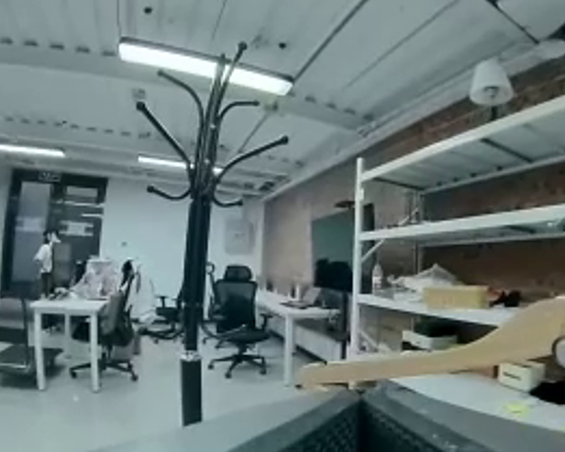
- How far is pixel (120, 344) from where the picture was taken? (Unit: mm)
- About 2999 mm.
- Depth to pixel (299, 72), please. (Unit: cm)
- About 269.4 cm.
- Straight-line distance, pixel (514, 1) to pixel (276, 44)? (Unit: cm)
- About 170.9 cm.
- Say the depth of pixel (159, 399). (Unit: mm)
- About 2632 mm.
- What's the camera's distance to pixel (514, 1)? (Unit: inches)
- About 46.7 in.
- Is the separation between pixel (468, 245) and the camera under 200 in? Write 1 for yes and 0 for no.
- 1
